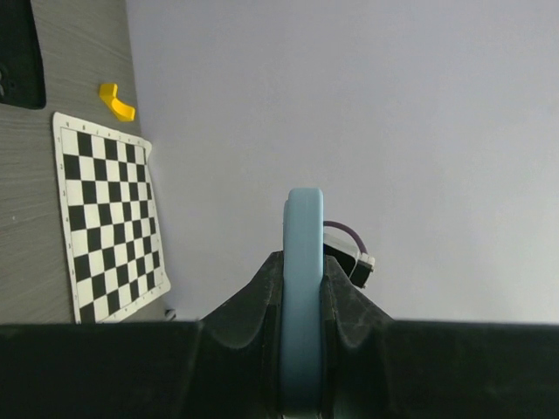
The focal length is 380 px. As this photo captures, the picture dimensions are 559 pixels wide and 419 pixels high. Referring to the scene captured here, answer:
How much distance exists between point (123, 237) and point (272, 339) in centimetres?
68.6

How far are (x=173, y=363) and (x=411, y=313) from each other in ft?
3.05

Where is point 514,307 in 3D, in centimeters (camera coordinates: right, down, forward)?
(55.7, 23.4, 85.1)

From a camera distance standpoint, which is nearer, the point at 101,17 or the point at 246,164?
the point at 101,17

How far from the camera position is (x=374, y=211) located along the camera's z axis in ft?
2.76

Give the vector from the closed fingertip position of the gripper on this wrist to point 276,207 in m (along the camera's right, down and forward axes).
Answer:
(-0.013, -0.024, 0.710)

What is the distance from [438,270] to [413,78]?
436 mm

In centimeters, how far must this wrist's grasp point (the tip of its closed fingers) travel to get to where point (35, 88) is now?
50.5

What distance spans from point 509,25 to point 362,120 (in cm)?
36.5

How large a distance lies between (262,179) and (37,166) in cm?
44.3

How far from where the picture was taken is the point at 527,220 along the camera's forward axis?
817 millimetres

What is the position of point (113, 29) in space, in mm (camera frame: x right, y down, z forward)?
(-311, -339, 727)

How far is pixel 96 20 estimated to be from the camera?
0.67 meters

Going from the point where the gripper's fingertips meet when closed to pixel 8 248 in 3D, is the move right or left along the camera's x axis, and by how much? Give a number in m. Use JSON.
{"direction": "left", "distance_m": 0.314}

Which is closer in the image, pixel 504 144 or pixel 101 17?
pixel 101 17

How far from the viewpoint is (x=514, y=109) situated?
0.78 meters

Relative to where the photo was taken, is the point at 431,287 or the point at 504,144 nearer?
the point at 504,144

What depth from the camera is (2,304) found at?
43.4 centimetres

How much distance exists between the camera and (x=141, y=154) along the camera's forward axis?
802 mm

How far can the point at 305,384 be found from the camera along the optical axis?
0.296ft

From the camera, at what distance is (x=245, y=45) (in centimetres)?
80.8

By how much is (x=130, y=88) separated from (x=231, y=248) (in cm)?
39.8

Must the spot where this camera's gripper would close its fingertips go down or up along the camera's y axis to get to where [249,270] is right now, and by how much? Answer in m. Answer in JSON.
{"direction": "down", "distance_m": 0.123}

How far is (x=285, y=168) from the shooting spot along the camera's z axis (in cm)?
84.3

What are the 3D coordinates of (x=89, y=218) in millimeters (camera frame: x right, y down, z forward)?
(-294, 14, 605)
